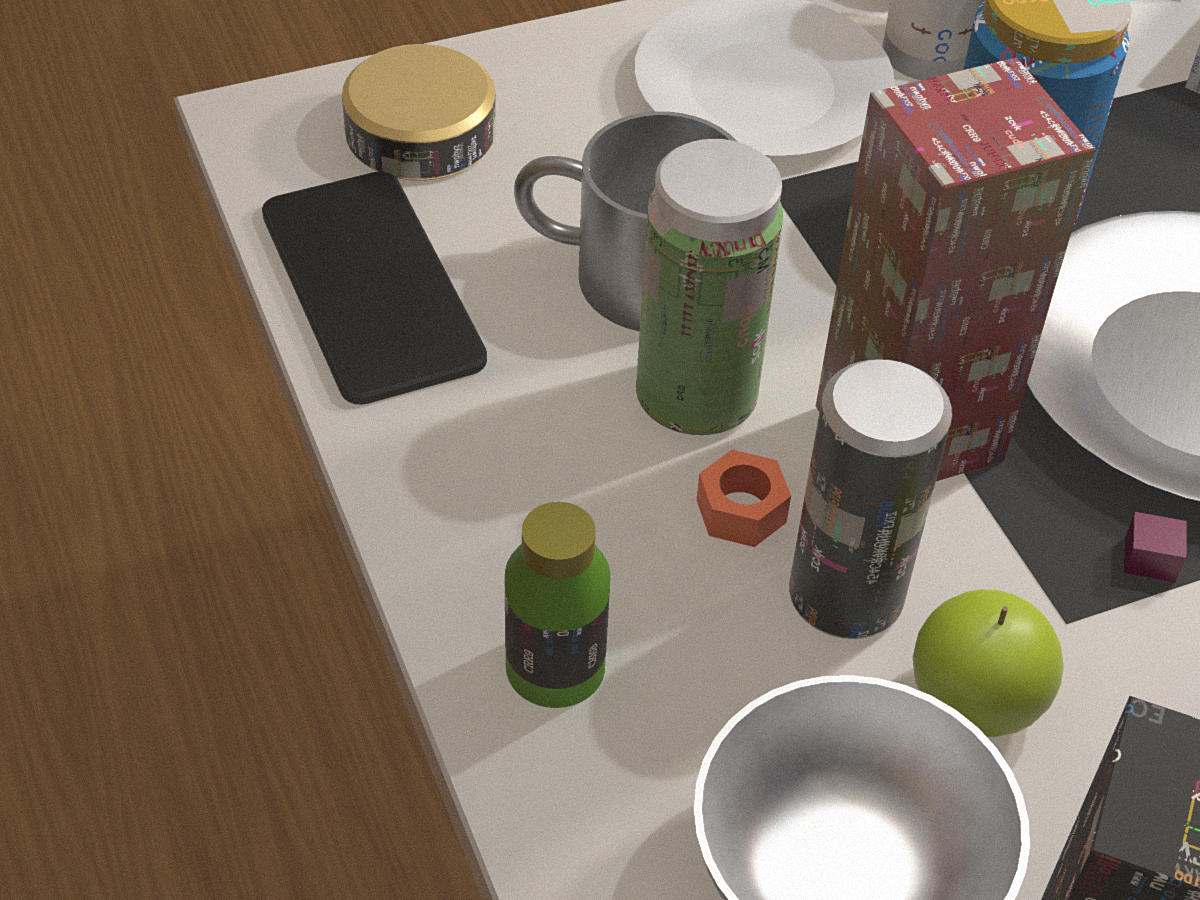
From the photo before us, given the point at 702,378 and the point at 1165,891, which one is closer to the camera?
the point at 1165,891

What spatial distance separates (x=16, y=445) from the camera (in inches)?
72.85

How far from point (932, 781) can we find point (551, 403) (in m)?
0.277

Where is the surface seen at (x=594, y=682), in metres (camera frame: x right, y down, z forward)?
(-0.002, 0.101, 0.825)

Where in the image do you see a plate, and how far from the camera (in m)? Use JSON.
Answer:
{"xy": [765, 71], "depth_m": 1.117}

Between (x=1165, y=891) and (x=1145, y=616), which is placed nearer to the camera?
(x=1165, y=891)

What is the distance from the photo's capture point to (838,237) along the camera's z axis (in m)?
1.030

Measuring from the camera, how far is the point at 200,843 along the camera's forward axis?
1572 mm

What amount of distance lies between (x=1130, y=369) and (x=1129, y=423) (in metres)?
0.038

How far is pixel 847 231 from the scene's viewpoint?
856mm

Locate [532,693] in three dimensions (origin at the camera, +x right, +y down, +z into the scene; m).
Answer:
(-0.029, 0.106, 0.821)

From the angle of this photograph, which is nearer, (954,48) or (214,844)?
(954,48)

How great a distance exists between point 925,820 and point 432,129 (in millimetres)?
465

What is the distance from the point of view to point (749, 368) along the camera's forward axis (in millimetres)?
902

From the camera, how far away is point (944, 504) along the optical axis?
90.9 centimetres

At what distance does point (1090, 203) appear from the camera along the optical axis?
3.461 ft

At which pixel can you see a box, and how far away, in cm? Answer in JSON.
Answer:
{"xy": [959, 243], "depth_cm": 78.9}

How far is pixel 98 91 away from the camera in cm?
221.0

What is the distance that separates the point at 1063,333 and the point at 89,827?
0.974 metres
